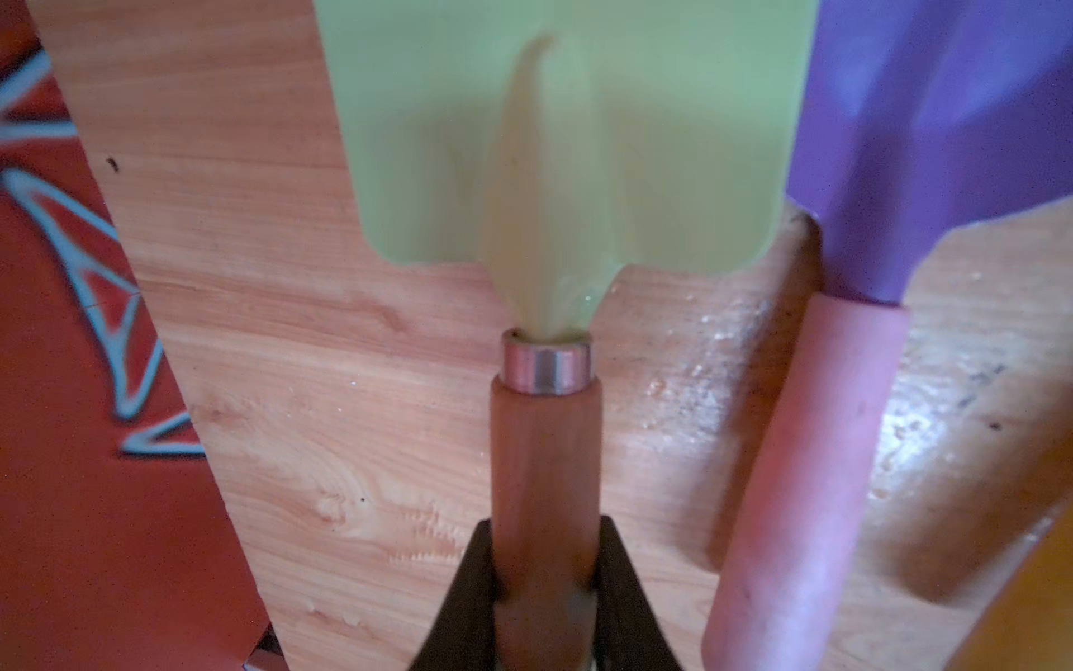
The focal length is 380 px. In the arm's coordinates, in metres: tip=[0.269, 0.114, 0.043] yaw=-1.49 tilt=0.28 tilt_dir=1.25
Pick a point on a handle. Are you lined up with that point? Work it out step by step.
Handle: at (806, 492)
Where the gripper would land: (543, 537)
Error right in the image ≈ 0.059 m
Error up in the image ≈ 0.017 m
Image right, in the arm's axes = (cos(yaw), sin(yaw)) = (cos(-1.49), sin(-1.49)) = (0.081, -0.997)
Image up, in the arm's axes = (-sin(yaw), cos(yaw)) = (0.997, 0.081)
Move = error right × image right + error up × image up = 0.059 × (0.081, -0.997) + 0.017 × (0.997, 0.081) = (0.022, -0.057) m
New position = tip + move = (0.269, 0.114) + (0.022, -0.057) = (0.291, 0.057) m
Distance to move = √(0.022² + (-0.057)²) = 0.061 m
Lined up (within 0.02 m)? 0.061 ≥ 0.02, so no
